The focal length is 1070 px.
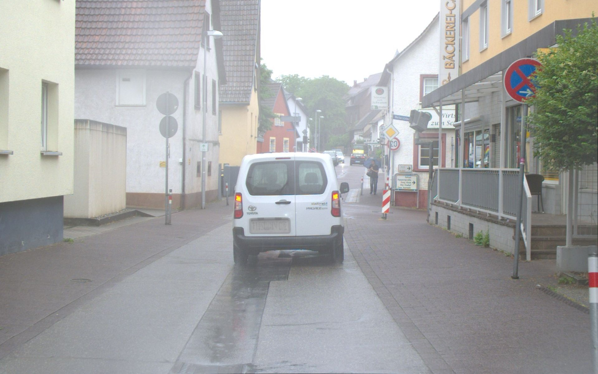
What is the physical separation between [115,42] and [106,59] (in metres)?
1.00

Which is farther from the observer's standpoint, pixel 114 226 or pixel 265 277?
pixel 114 226

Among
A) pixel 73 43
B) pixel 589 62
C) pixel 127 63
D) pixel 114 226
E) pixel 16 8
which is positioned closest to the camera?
pixel 589 62

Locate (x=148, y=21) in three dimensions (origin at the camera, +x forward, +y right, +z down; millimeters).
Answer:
(39346, -5471, -5909)

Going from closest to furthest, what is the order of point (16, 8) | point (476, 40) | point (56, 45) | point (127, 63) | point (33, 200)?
1. point (16, 8)
2. point (33, 200)
3. point (56, 45)
4. point (476, 40)
5. point (127, 63)

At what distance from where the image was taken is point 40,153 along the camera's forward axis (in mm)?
17620

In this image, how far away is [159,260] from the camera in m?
17.6

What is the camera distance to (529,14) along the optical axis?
80.1 ft

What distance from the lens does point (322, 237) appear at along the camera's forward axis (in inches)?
644

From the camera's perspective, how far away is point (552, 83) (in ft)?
44.5

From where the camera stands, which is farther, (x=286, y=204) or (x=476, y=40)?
(x=476, y=40)

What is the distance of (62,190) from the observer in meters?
19.1

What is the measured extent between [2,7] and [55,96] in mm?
3919

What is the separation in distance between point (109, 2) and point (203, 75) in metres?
4.72

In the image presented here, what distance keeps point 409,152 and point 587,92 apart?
32.9m

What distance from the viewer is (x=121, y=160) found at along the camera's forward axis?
97.4 ft

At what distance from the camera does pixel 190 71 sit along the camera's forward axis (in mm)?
37944

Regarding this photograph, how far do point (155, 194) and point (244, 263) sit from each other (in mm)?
22200

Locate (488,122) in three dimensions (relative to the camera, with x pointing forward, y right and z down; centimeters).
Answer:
(2886, 517, -162)

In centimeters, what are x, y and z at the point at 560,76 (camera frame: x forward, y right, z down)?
(1359, 336, -135)

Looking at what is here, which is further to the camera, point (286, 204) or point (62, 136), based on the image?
point (62, 136)

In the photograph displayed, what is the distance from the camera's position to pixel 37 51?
56.9 feet

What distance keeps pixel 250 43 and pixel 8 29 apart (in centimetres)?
4052
